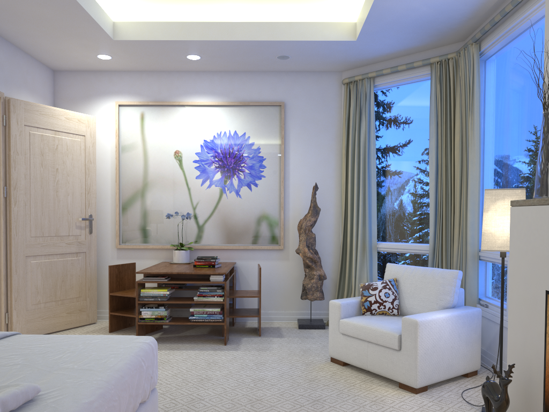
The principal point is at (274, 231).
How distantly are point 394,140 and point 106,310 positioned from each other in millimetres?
3287

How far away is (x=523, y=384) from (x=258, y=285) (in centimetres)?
272

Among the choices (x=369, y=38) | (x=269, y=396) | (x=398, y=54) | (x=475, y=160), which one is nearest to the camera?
(x=269, y=396)

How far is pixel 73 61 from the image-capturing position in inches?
175

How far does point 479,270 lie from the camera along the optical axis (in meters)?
3.62

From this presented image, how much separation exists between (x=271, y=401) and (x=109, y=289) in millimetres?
2189

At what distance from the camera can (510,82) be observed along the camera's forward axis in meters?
3.27

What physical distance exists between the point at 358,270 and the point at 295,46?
82.5 inches

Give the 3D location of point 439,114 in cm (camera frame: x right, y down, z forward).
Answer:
(138, -98, 399)

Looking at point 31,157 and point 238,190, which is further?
point 238,190

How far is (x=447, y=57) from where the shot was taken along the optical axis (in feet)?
12.8

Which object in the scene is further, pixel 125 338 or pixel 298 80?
pixel 298 80

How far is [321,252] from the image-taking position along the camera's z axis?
15.7ft

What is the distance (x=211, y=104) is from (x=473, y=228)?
2.70 metres

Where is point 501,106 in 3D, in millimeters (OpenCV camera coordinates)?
(1622, -893, 3392)

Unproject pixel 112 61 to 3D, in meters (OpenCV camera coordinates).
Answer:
(-1.52, -1.59, 4.44)

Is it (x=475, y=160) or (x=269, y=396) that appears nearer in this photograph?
(x=269, y=396)

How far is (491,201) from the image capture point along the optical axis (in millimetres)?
2421

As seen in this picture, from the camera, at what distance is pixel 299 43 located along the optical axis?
3946 mm

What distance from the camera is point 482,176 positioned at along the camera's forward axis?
3.71 m

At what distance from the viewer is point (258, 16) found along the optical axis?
3.98 metres

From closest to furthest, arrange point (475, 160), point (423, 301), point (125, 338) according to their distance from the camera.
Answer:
point (125, 338) < point (423, 301) < point (475, 160)

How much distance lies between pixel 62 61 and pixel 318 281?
3.17 metres
